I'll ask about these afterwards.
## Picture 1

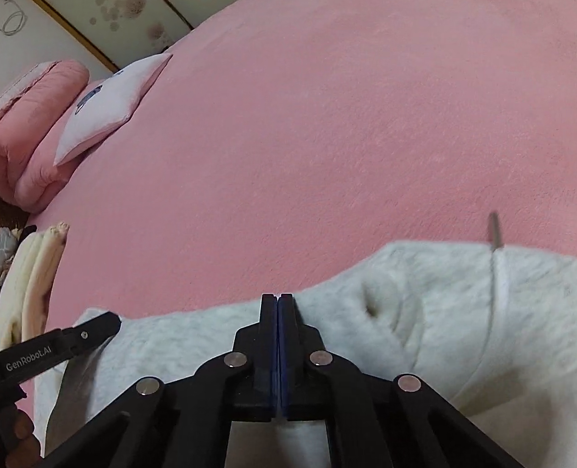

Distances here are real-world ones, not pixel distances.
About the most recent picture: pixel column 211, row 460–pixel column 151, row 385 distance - 31 mm
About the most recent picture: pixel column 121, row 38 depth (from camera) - 1698 mm
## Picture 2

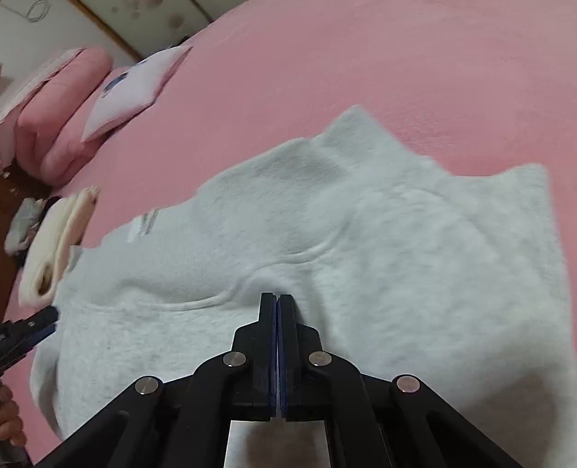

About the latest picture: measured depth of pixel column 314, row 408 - 65 mm
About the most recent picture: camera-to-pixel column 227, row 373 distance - 70 mm
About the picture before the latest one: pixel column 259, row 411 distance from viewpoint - 66 mm
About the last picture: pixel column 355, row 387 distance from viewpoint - 65 mm
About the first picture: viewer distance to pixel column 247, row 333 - 98 mm
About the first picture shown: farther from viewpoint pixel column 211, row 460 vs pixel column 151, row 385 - pixel column 151, row 385
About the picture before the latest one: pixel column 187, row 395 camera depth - 62 mm
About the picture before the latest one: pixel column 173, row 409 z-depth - 62 mm
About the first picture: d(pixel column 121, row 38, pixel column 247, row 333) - 2776 mm
